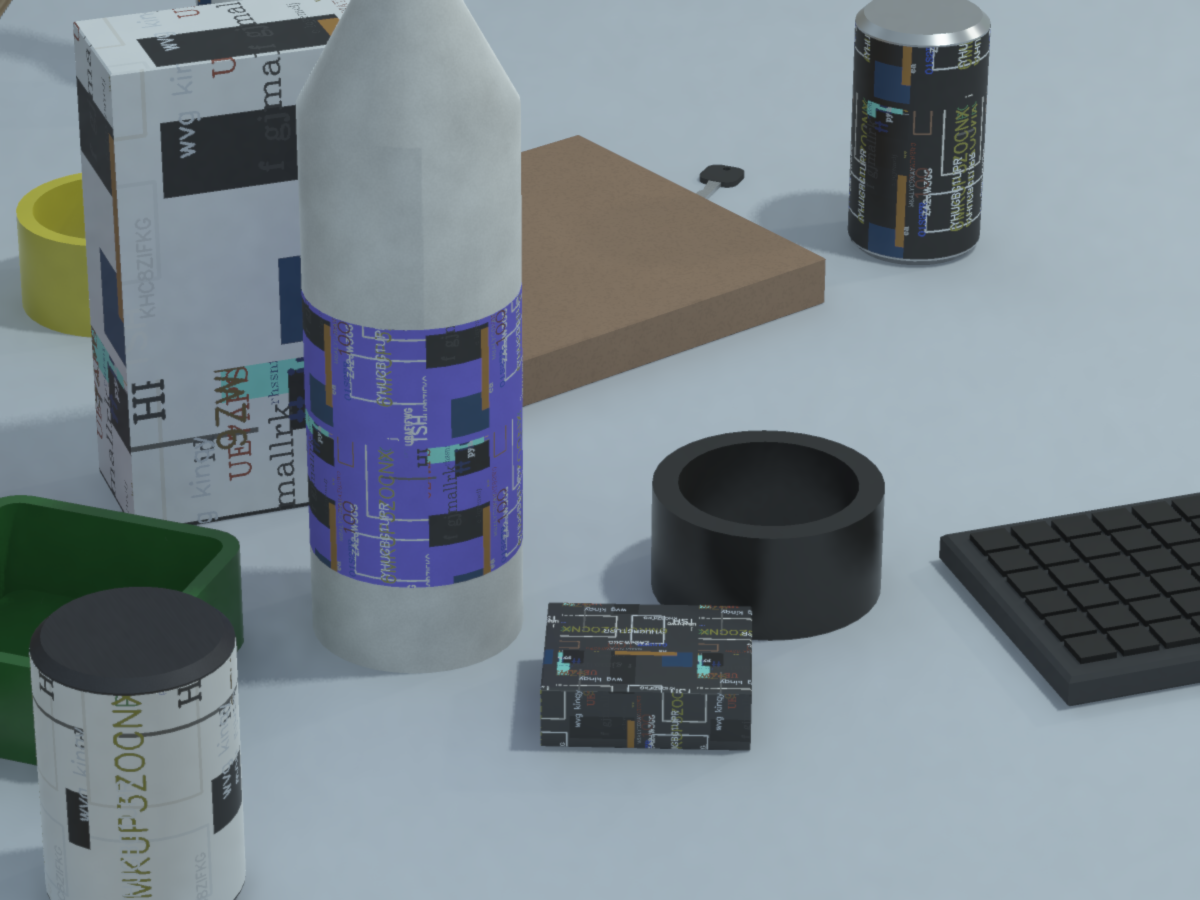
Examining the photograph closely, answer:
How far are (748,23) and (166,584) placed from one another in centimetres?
73.5

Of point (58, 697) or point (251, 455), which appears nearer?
point (58, 697)

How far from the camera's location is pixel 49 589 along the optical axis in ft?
5.59

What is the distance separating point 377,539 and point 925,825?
9.87 inches

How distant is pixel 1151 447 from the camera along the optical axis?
6.019ft

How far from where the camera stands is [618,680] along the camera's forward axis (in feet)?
5.23

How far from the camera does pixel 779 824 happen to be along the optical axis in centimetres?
155.3

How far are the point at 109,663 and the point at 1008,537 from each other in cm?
44.9

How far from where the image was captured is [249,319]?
172.9 cm

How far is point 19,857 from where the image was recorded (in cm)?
153.0

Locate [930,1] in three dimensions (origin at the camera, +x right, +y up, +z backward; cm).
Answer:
(16.2, 22.0, -199.2)

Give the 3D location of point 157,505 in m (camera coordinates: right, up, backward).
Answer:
(-0.191, -0.024, -1.753)

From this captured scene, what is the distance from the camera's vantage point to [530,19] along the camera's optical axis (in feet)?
7.56

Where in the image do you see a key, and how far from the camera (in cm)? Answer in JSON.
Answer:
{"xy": [719, 178], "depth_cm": 209.5}

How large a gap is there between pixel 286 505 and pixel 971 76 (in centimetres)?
42.4

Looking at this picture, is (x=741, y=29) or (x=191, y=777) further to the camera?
(x=741, y=29)

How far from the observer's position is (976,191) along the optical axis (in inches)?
78.91

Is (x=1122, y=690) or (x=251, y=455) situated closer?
(x=1122, y=690)
